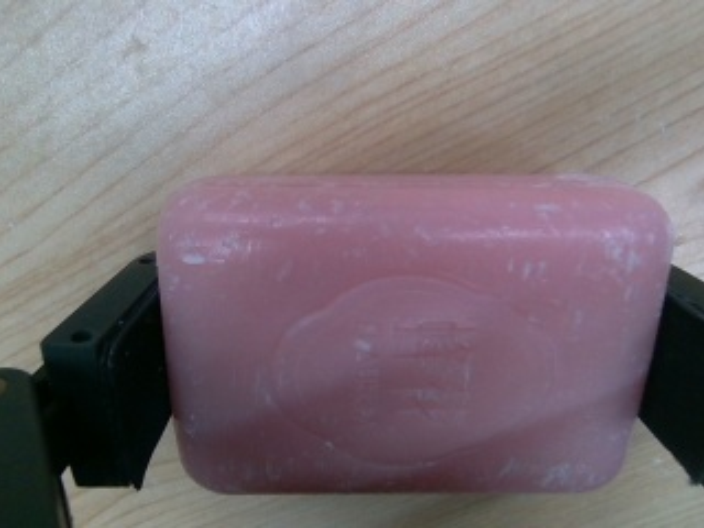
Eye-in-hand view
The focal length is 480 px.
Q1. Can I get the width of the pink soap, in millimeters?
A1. 51 mm

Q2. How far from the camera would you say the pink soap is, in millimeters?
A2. 68 mm

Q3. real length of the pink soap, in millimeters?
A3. 74 mm

